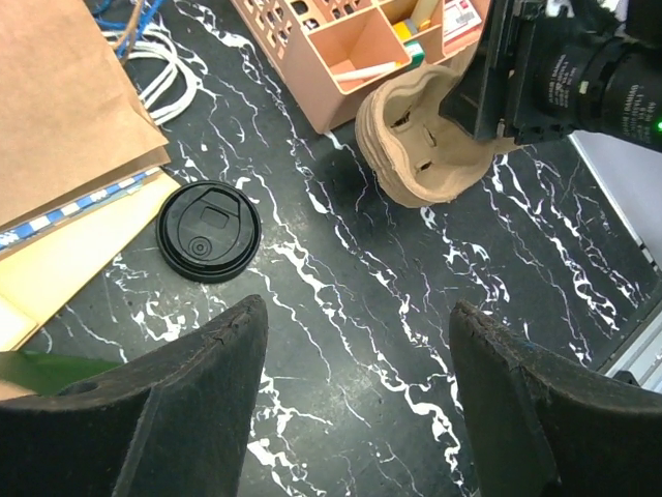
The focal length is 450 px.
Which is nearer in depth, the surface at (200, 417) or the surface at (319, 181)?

The surface at (200, 417)

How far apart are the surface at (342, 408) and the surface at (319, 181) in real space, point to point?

0.227 m

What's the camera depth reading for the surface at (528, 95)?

0.292 m

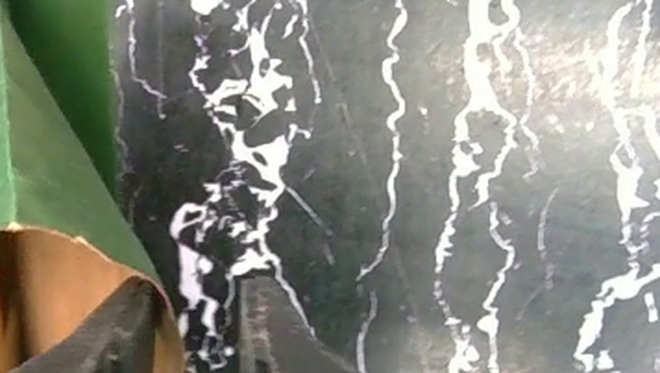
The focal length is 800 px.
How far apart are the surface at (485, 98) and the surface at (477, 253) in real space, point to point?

0.066 m

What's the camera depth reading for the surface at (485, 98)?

0.352 m

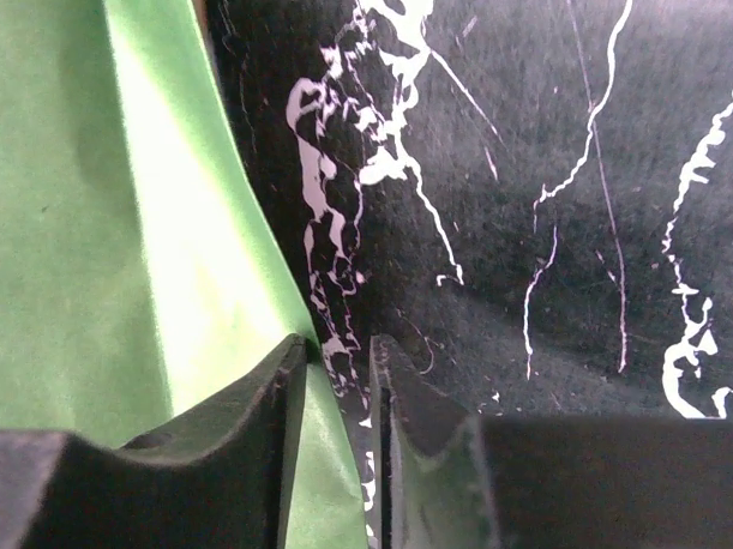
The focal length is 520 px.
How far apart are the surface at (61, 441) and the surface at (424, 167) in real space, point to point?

0.147 m

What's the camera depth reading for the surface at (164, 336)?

0.174 m

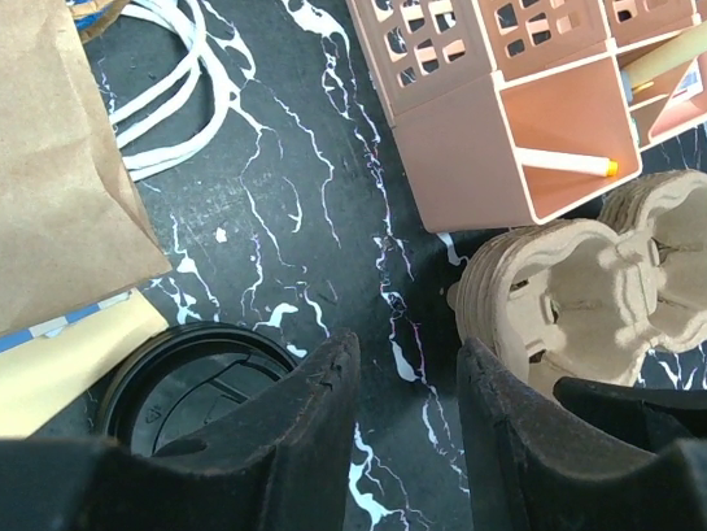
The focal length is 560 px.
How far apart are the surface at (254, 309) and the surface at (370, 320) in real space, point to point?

0.064 m

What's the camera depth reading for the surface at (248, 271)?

0.278 m

